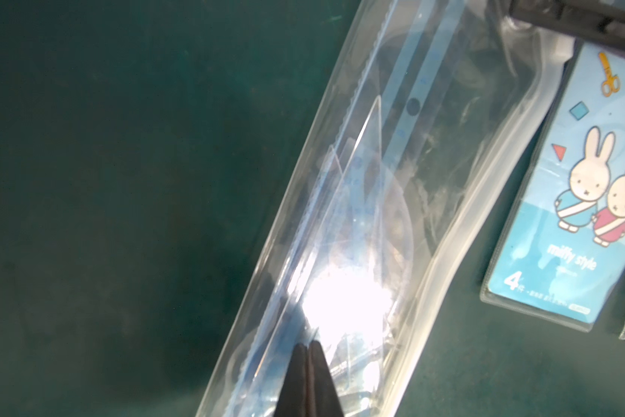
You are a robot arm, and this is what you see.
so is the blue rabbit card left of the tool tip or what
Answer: no
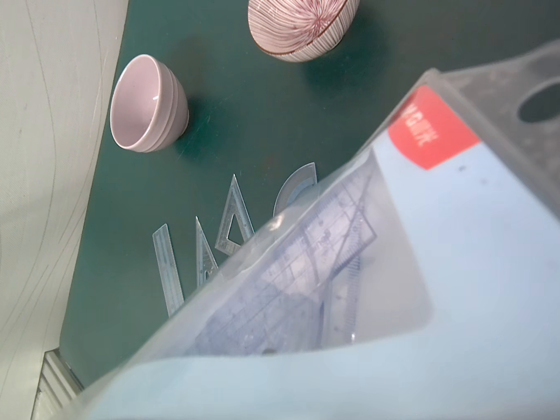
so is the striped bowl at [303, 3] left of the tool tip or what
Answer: no
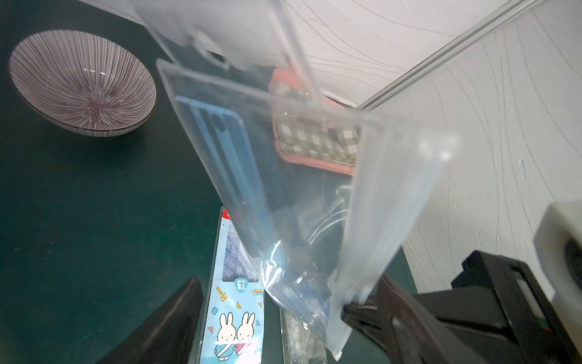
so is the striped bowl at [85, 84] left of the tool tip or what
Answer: yes
